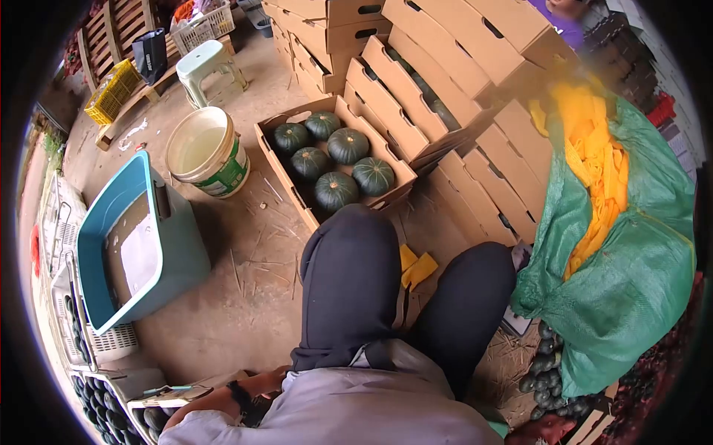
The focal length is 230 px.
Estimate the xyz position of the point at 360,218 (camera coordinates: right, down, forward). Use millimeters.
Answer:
(-5, 0, 306)

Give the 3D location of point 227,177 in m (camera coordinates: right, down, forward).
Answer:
(-0.445, -0.135, 0.643)

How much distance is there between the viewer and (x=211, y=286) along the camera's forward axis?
26.38 inches

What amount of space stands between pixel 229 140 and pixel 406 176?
516 millimetres

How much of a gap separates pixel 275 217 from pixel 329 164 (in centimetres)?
34.0

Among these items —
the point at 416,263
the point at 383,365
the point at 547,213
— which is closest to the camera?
the point at 383,365

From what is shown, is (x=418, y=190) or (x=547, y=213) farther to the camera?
(x=418, y=190)

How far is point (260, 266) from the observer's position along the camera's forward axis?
711 mm

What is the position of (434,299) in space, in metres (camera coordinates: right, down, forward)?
(0.153, 0.176, 0.459)

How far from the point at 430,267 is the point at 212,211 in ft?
2.73

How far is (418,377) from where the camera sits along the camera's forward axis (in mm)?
292

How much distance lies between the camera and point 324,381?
25.6 centimetres

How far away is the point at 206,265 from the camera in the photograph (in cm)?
67.0

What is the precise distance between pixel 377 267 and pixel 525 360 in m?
1.02

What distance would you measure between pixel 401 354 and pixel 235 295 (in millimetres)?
613

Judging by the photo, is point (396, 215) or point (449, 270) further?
point (396, 215)

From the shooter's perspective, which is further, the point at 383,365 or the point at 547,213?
the point at 547,213

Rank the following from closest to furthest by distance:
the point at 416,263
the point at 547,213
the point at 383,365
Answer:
1. the point at 383,365
2. the point at 547,213
3. the point at 416,263

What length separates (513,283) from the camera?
0.39 m

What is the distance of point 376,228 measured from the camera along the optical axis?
31.4 cm

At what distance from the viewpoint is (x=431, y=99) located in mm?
514

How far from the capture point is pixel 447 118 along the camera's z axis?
50.4cm

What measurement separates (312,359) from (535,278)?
1.665 ft
